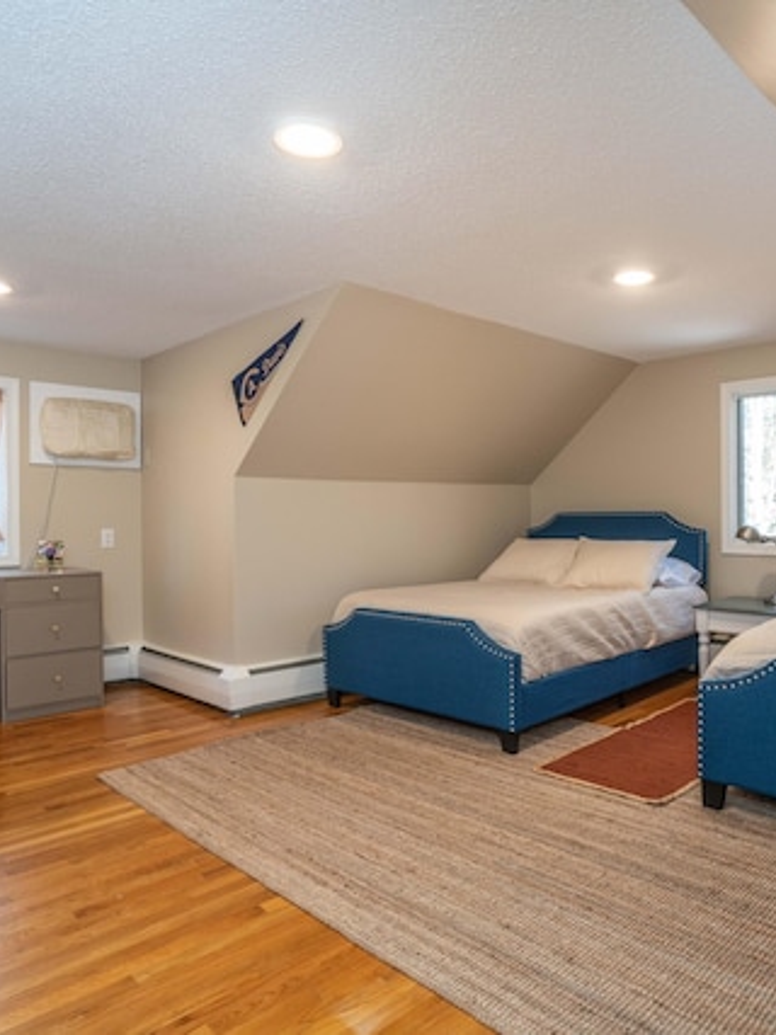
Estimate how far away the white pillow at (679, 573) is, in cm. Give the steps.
Endpoints: (654, 580), (705, 580)
Real size ≈ 31.5 cm
Size in the image = 705 − 654 = 51 px
Focal length ≈ 740 px
Depth = focal length × real size ÷ size in the image = 740 × 31.5 ÷ 51 = 457.1 cm
